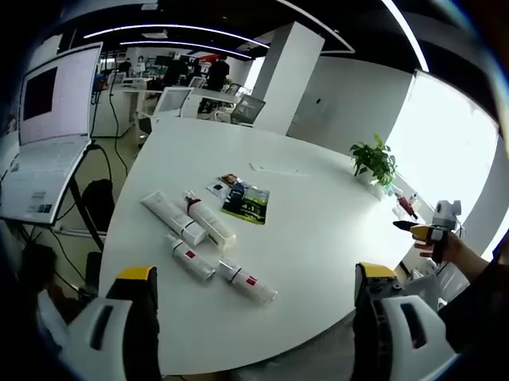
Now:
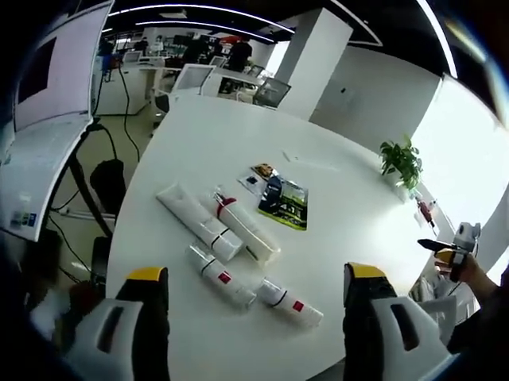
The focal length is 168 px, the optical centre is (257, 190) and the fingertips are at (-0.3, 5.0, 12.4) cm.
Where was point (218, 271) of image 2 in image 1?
[184, 250]
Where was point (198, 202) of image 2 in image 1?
[173, 204]
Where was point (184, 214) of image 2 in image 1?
[162, 213]
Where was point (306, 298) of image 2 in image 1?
[263, 278]
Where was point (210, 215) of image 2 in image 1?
[181, 212]
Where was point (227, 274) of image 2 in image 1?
[191, 252]
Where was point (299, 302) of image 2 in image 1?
[252, 278]
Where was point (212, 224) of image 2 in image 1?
[182, 218]
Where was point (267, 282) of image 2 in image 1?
[223, 261]
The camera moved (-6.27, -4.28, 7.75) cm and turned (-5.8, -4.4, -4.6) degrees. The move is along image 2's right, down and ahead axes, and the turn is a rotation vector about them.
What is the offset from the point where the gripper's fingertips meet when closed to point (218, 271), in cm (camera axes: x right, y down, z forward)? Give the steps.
In image 1: (184, 250)
Lens distortion: large, but it mostly cancels out here
Without the rotation = (184, 250) rotated by (5.8, 4.4, 4.6) degrees = (197, 225)
Parallax in y = 225 − 271 = -46 px
Pixels from centre = 225 − 190 = 35 px
Depth = (focal length × move down − pixels from centre × move ahead) / parallax = (168 × (-4.28) − 35 × 7.75) / (-46) = (-719.04 − 271.25) / (-46) = -990.29 / (-46) = 21.5 cm
Right of the camera ≈ -5.6 cm
Down from the camera ≈ 11.5 cm
Offset = (right, down, depth) − fingertips = (-5.6, 11.5, 21.5) − (-0.3, 5.0, 12.4) = (-5.3, 6.5, 9.1) cm
Between the fingers? no
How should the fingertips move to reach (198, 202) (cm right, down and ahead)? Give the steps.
In image 1: (173, 204)
Lens distortion: small
Without the rotation = (173, 204) rotated by (5.8, 4.4, 4.6) degrees = (189, 181)
Parallax in y = 181 − 202 = -21 px
Pixels from centre = 181 − 190 = -9 px
Depth = (focal length × move down − pixels from centre × move ahead) / parallax = (168 × (-4.28) − (-9) × 7.75) / (-21) = (-719.04 − (-69.75)) / (-21) = -649.29 / (-21) = 30.9 cm
Right of the camera ≈ -11.4 cm
Down from the camera ≈ 2.4 cm
Offset = (right, down, depth) − fingertips = (-11.4, 2.4, 30.9) − (-0.3, 5.0, 12.4) = (-11.1, -2.6, 18.5) cm
Between the fingers? no
